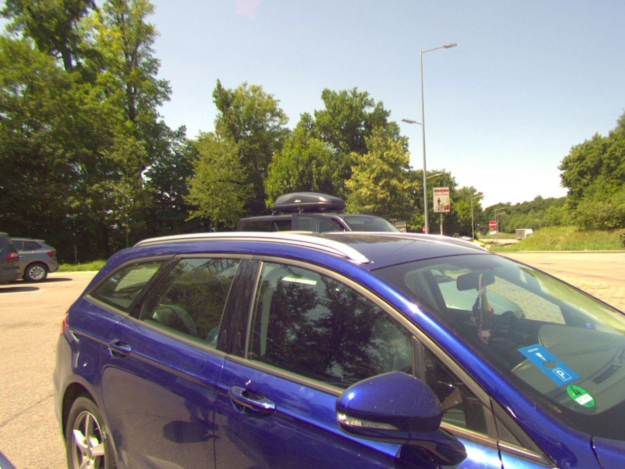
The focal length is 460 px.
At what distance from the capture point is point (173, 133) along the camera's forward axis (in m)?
45.0

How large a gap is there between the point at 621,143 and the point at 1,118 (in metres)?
53.6

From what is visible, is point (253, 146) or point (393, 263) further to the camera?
point (253, 146)

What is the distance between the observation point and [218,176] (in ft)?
109

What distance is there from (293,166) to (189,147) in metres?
12.6

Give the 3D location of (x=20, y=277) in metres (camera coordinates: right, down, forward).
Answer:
(-8.64, 1.25, 14.56)

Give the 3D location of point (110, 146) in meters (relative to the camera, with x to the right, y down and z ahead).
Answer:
(-12.19, -5.21, 29.13)

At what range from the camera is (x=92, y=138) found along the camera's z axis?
29.9m

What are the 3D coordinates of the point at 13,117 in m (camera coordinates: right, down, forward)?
(-17.62, -6.75, 28.97)

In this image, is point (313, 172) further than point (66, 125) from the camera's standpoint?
Yes

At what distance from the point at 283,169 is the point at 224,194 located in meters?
5.59

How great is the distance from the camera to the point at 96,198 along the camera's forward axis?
3139cm

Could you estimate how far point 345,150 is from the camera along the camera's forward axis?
70585mm

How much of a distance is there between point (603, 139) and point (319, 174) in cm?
3329

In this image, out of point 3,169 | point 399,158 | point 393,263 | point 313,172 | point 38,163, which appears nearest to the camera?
point 393,263

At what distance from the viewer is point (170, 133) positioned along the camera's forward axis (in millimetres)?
44586

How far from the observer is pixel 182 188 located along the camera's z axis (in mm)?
39102

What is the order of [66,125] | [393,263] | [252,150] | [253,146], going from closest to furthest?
[393,263], [66,125], [252,150], [253,146]

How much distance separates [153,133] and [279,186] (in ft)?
38.1

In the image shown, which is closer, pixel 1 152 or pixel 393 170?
pixel 393 170

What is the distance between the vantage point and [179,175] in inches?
1599

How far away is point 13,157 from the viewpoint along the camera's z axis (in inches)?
1038

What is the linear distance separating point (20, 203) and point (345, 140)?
5095 centimetres
